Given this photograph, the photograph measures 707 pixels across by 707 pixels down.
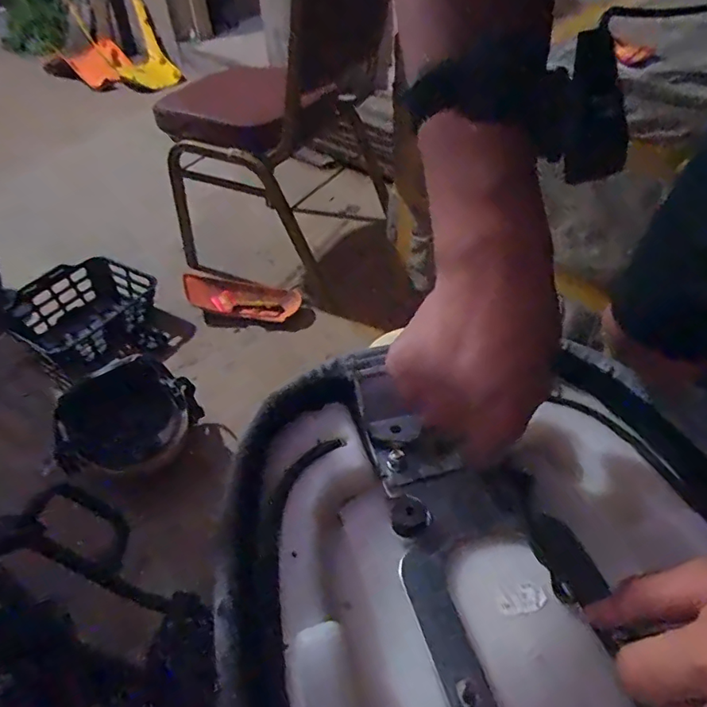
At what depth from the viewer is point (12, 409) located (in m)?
1.21

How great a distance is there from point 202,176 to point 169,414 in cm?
65.3

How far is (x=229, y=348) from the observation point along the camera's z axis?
4.411 ft

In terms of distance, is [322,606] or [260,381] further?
[260,381]

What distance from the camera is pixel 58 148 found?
122.8 cm

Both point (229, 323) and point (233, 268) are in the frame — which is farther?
point (233, 268)

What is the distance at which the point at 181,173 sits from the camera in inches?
50.69

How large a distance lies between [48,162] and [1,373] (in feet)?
1.74

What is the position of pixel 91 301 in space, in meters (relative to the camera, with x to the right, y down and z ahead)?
(-0.689, -0.137, 1.368)

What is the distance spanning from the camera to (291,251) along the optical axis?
171.5 centimetres

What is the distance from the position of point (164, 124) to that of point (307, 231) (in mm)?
464

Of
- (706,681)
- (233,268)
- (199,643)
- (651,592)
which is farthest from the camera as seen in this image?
(233,268)

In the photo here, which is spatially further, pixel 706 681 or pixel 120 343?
pixel 120 343

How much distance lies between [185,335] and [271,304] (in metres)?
0.24

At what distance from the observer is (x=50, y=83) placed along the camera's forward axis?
1.04m

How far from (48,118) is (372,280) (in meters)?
0.84

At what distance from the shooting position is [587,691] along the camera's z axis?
0.24m

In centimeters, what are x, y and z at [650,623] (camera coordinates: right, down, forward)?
(13.1, 11.9, 22.9)

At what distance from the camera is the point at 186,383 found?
1009mm

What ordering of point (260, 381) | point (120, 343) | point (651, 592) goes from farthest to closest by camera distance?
point (260, 381)
point (120, 343)
point (651, 592)

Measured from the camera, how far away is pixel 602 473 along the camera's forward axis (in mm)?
306

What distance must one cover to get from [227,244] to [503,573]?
56.09 inches

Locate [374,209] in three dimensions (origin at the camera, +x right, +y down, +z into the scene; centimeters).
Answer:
(7.2, -49.3, 177.7)
